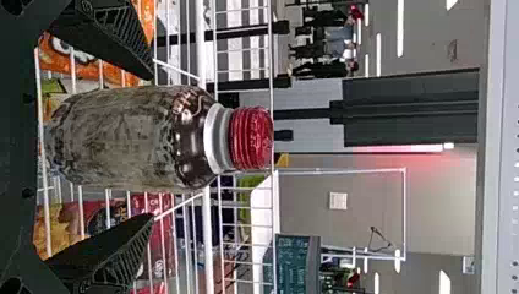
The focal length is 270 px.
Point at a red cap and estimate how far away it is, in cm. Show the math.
Position in the image: (251, 128)
Edges: (250, 108), (250, 168)
Size in the image = 168 - 108 = 60 px
Real size ≈ 3.3 cm
Depth = focal length * real size / size in the image = 270 * 3.3 / 60 = 14.8 cm
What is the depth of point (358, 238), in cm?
190.5
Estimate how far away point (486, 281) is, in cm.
30.1
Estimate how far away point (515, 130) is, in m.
0.287
